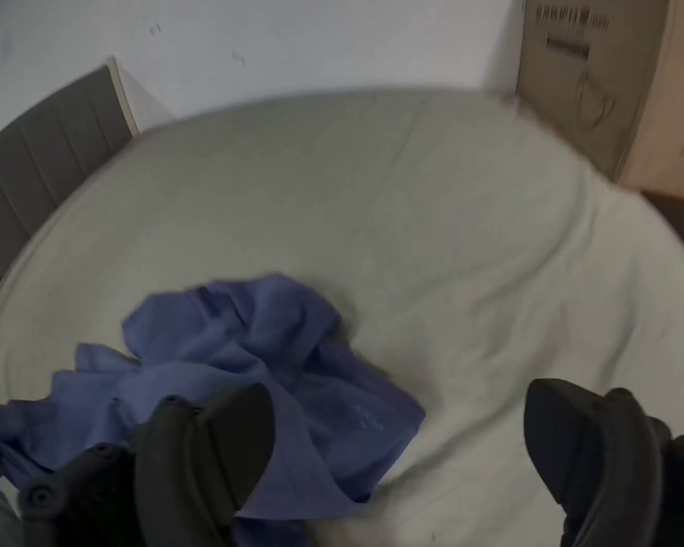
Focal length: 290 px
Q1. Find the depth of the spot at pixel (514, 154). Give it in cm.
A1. 40.3

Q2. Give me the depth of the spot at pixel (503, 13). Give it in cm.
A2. 53.5

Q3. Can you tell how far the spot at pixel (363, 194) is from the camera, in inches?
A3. 14.4

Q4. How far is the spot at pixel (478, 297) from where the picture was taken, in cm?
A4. 23.6

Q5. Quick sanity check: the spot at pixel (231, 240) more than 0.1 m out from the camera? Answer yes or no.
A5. yes

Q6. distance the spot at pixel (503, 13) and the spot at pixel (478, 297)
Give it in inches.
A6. 36.2

